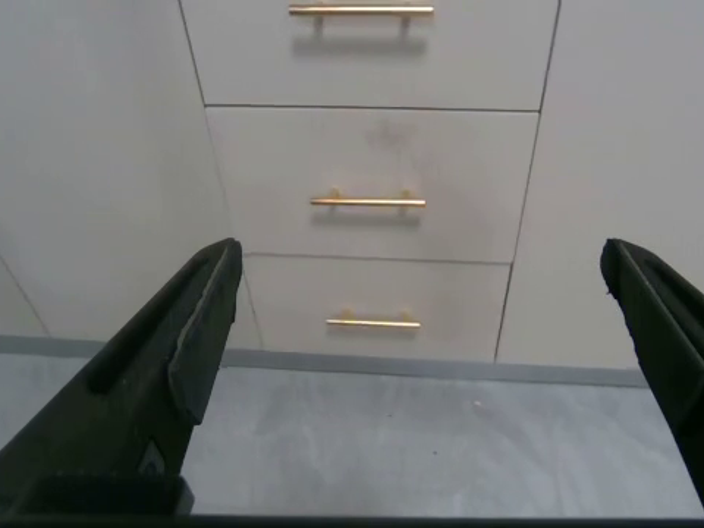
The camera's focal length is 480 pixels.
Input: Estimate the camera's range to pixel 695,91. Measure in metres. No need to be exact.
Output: Around 0.48 metres.
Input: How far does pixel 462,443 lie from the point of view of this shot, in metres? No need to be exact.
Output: Around 0.76 metres.
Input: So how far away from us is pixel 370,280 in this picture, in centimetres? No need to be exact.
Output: Around 69 centimetres.
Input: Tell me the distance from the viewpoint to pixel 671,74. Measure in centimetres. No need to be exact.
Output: Around 47 centimetres.
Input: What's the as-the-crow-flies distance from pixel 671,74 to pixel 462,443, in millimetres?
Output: Around 594 millimetres.
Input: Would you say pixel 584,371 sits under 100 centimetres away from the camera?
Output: Yes.
